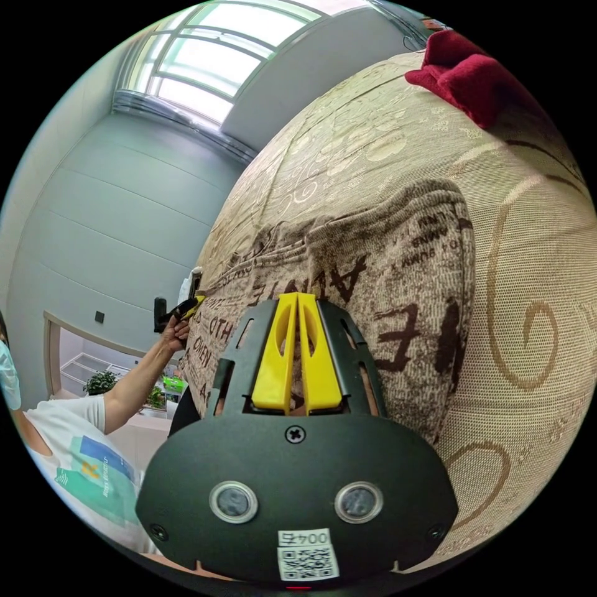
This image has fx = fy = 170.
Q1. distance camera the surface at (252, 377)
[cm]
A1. 6.8 centimetres

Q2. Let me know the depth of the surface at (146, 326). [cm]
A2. 129.7 centimetres

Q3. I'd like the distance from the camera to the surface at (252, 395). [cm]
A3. 6.3 centimetres

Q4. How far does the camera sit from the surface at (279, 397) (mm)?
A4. 62 millimetres

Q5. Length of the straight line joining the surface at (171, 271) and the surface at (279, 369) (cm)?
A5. 196.9 centimetres

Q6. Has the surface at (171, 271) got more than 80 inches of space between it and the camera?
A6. No

